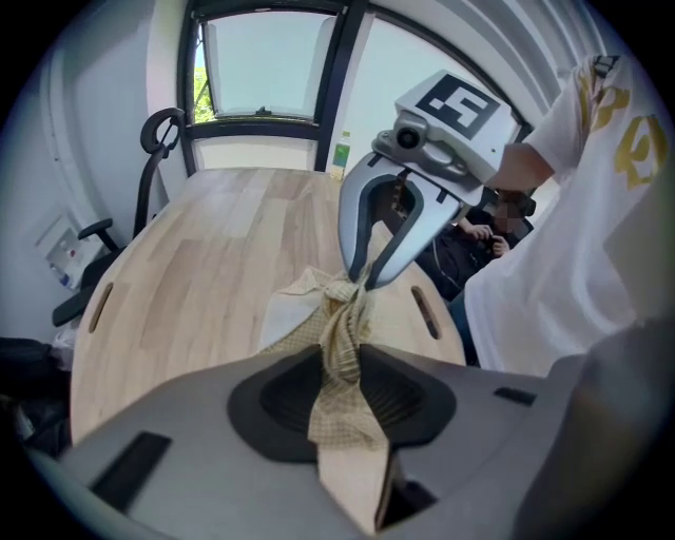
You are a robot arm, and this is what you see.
camera to point x=393, y=140 distance pls -> 10.2 cm
Which is the far one, point x=293, y=253 or point x=227, y=322? -> point x=293, y=253
Point x=269, y=151 nearer to the lens than point x=342, y=147? Reply YES or NO. -> NO
Need depth of point x=289, y=316 from the camera. -> 21.9 cm
Need depth of point x=203, y=281 from the camera. -> 22.6 cm
Measure the straight-line distance from point x=269, y=151 to point x=393, y=140. -> 110.7 cm
